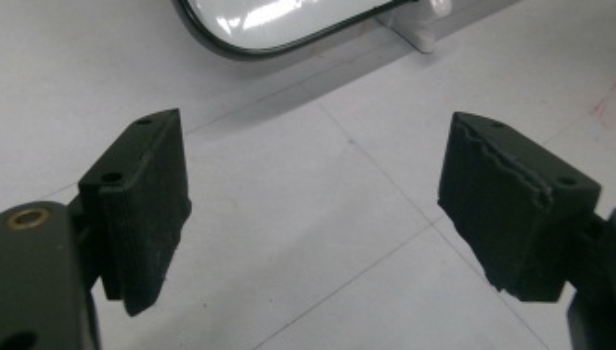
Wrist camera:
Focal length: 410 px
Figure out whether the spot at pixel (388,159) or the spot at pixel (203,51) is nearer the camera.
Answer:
spot at pixel (388,159)
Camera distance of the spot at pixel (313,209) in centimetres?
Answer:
16.3
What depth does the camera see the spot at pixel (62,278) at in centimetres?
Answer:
6.0
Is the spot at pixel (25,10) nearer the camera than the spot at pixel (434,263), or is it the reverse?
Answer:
spot at pixel (434,263)
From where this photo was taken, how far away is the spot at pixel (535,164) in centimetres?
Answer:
8.3
